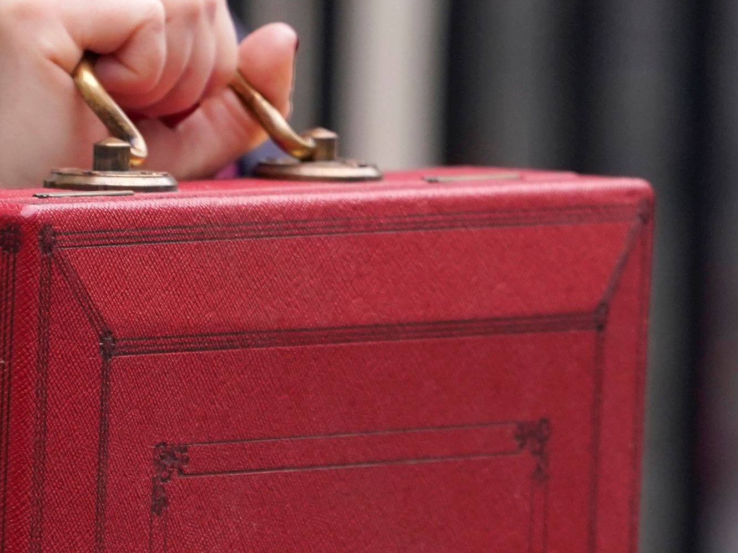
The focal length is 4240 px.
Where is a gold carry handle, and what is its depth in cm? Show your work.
Pixel: (132, 143)
Edges: (51, 172), (379, 172)
Apparent span = 379 - 51 = 328 px
Physical span ≈ 9.9 cm
Distance from the camera = focal length · physical span / apparent span = 4240 · 9.9 / 328 = 128.0 cm
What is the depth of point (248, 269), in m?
1.25
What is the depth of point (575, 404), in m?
1.34
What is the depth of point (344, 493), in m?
1.28
